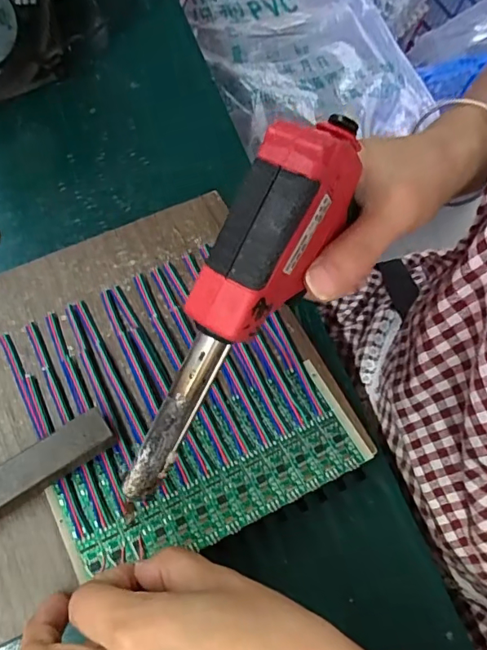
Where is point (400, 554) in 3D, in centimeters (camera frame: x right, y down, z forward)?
(8.8, 13.3, 28.1)

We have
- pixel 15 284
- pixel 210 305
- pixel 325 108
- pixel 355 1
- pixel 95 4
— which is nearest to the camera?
pixel 210 305

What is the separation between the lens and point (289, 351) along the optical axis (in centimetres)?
29.4

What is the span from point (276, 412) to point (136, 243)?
140mm

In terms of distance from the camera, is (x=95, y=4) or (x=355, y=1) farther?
(x=355, y=1)

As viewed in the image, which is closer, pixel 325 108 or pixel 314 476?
pixel 314 476

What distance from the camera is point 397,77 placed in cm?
93.3

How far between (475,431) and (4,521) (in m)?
0.242

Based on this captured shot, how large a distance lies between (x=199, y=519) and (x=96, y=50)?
0.402 meters

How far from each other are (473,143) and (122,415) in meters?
0.226

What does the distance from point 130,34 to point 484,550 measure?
48.4cm

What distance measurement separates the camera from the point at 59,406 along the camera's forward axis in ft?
0.866

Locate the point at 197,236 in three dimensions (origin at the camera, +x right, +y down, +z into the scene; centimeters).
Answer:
(-3.3, -5.5, 32.7)

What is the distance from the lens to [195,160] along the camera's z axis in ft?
1.327

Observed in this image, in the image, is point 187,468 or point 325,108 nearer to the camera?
point 187,468

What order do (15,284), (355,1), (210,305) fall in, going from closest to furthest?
(210,305)
(15,284)
(355,1)

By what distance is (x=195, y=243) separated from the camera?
1.065 feet

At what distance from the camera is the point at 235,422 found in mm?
272

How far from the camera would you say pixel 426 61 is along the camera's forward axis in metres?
1.149

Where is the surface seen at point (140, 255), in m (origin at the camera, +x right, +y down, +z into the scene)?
(-0.068, -0.042, 0.315)

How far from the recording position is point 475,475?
0.260 m

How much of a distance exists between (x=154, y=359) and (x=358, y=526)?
0.154 metres

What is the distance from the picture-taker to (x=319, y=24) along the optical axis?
991 mm
